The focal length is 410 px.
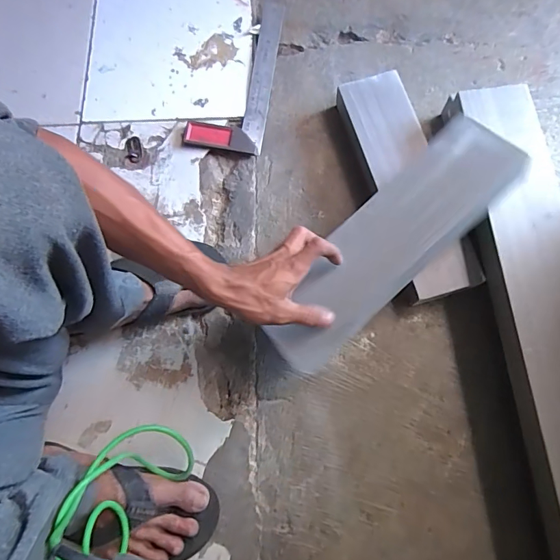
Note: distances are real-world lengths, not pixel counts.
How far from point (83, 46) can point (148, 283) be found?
536mm

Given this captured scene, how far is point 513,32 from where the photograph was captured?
2.316ft

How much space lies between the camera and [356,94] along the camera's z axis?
642 millimetres

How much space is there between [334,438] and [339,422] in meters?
0.022

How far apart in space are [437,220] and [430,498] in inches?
14.44

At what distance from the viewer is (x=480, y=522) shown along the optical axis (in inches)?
21.49

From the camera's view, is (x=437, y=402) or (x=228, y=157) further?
(x=228, y=157)

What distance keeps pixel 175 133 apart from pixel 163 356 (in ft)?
1.202

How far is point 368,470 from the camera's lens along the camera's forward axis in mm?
569

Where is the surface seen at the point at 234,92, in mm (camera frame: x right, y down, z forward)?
(-78, -321, 695)

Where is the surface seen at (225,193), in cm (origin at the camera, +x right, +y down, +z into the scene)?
(-8.9, -14.3, 67.5)

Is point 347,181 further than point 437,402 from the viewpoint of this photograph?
Yes

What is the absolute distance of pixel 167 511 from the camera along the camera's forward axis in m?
0.540

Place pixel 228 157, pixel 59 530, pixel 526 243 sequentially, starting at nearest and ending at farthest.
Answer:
1. pixel 59 530
2. pixel 526 243
3. pixel 228 157

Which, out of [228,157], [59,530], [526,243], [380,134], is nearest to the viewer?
[59,530]

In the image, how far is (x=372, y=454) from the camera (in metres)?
0.574

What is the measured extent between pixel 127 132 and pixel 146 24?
218mm

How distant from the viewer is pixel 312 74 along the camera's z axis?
71.8 centimetres

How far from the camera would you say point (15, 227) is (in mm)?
211

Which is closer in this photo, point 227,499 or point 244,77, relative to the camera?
point 227,499

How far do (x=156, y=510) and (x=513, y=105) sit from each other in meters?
0.716

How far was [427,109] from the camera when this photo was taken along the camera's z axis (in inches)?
27.04

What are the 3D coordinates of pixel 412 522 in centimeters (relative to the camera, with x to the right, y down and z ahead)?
(17.2, 31.4, 54.8)
